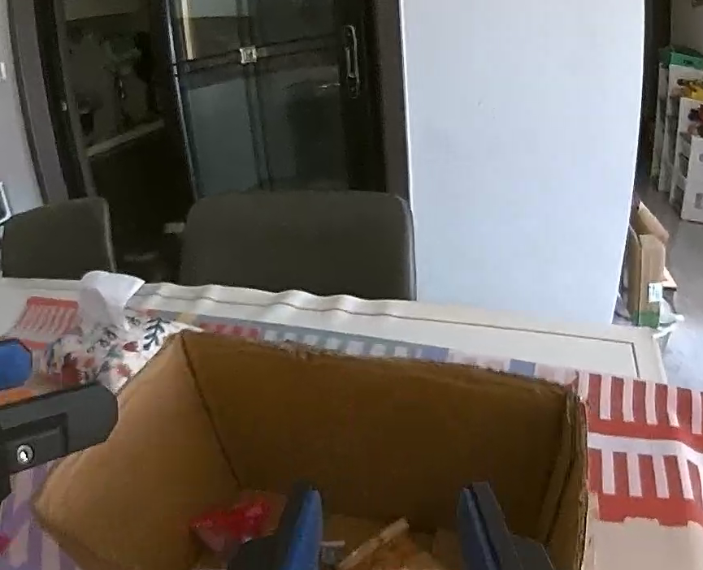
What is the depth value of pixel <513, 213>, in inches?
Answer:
It's about 50.3 inches away.
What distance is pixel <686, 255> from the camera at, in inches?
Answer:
Roughly 92.6 inches from the viewpoint.
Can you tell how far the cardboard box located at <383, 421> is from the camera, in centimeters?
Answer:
26.4 centimeters from the camera.
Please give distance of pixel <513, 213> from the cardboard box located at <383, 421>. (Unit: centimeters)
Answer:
Close to 112.5 centimeters.
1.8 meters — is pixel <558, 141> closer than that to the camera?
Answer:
Yes.
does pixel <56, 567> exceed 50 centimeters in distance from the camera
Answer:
No.
